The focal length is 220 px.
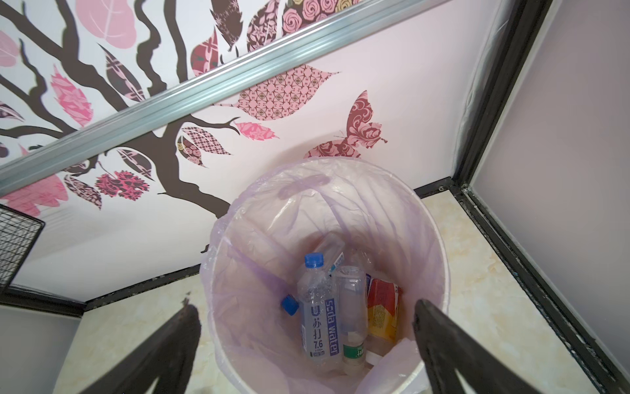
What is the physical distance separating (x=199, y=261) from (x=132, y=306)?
208 mm

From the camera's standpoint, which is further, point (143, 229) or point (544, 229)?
point (143, 229)

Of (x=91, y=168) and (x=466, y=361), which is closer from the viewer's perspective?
(x=466, y=361)

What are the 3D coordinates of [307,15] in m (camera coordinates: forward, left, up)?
(0.291, -0.003, 0.211)

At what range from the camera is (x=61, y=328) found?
0.655m

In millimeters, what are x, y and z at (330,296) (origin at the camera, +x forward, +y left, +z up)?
(353, -40, -164)

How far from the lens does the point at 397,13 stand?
10.86 inches

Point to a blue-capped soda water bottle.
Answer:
(318, 317)

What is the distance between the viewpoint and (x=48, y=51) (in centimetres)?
26.5

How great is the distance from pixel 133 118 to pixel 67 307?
74.3 cm

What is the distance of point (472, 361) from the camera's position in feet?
0.206

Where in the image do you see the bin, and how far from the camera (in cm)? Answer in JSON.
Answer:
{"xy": [440, 259], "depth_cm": 20.9}

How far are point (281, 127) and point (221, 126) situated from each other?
4.17 inches

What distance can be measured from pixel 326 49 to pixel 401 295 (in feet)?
1.338

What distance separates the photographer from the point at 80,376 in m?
0.560

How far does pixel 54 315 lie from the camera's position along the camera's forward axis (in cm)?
65.3

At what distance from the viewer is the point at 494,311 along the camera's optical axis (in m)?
0.403

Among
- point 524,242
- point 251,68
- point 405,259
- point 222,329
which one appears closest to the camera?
point 222,329

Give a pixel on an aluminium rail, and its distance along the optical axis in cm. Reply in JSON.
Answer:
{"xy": [204, 89], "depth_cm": 30.5}

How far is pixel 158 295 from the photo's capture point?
62.8cm
